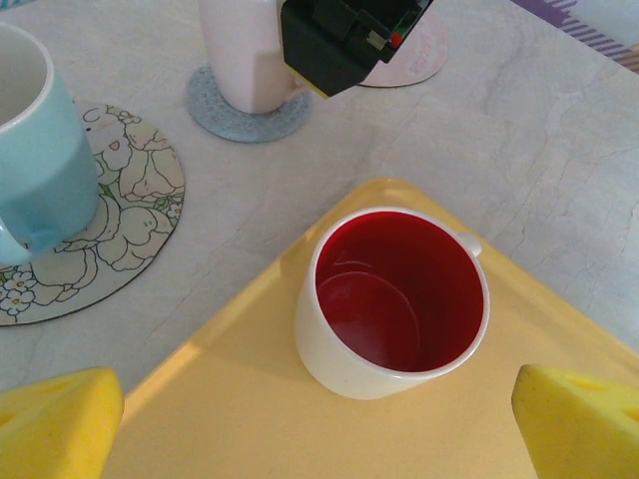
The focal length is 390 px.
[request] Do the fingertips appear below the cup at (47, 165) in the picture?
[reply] Yes.
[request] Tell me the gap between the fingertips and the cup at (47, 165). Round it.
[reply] It's 18 cm.
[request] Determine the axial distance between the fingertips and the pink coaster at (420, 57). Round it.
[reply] Roughly 37 cm.
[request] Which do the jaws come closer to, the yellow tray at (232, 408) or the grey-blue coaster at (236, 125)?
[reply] Closer one's the yellow tray.
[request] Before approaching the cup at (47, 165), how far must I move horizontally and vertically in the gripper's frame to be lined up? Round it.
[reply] To center the cup at (47, 165) on the tool axis, the gripper moves 13 cm left and 2 cm up.
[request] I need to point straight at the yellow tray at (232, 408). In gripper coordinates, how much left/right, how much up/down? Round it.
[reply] It's 5 cm left and 11 cm down in the gripper's frame.
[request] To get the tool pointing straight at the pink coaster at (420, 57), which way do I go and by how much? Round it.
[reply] 11 cm right and 7 cm up, roughly.
